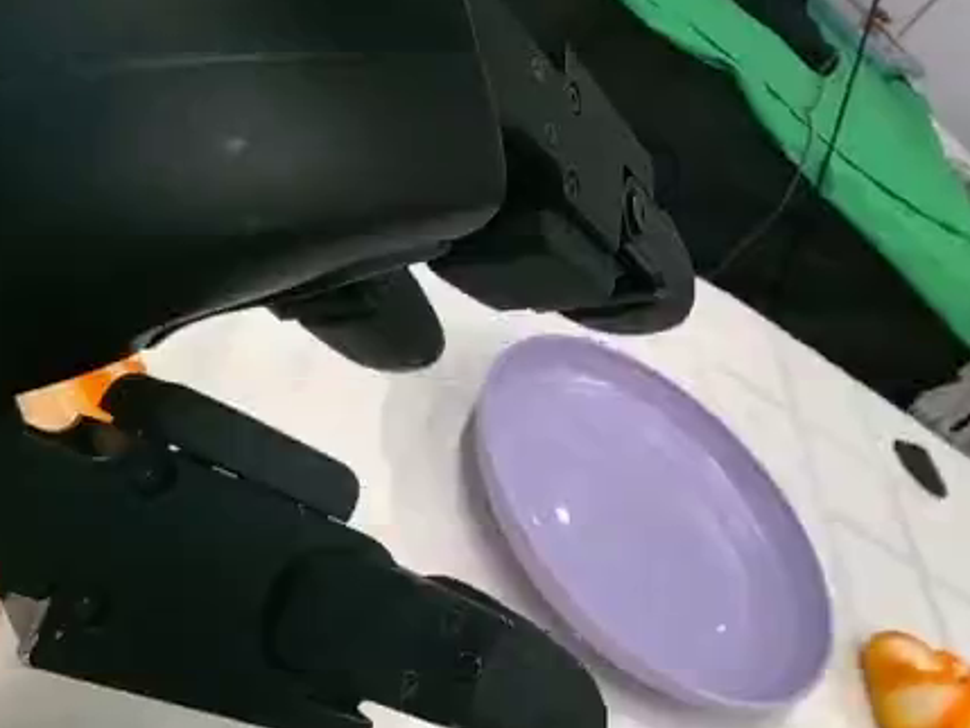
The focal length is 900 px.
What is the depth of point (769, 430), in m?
0.576
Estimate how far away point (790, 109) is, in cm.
80.3
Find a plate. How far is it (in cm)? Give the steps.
Location: (645, 523)
Edge pixels: (502, 352), (793, 701)
Apparent size = √((793 − 502)² + (701 − 352)²) = 454 px
Real size ≈ 19.3 cm
Distance = focal length × real size / apparent size = 900 × 19.3 / 454 = 38.3 cm
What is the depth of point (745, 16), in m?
0.980
